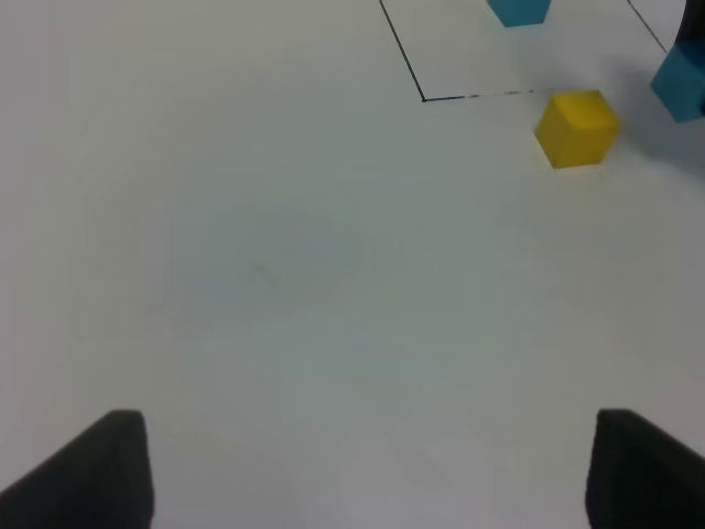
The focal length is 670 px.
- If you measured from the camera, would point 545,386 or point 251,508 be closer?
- point 251,508
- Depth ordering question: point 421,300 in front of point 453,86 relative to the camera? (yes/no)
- yes
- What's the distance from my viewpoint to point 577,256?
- roughly 45.2 cm
